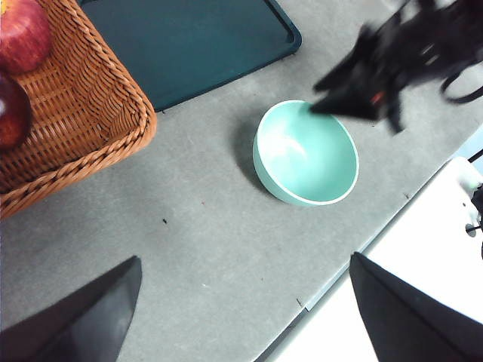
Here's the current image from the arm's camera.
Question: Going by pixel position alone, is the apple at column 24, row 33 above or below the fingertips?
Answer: above

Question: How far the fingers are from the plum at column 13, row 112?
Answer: about 23.9 centimetres

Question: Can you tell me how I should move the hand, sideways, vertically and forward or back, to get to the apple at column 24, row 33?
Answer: left by 18.1 centimetres, then up by 8.6 centimetres, then forward by 19.6 centimetres

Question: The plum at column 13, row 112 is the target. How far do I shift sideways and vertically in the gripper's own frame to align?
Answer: left by 17.8 centimetres, then up by 2.9 centimetres

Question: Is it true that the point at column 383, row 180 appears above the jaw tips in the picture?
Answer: yes

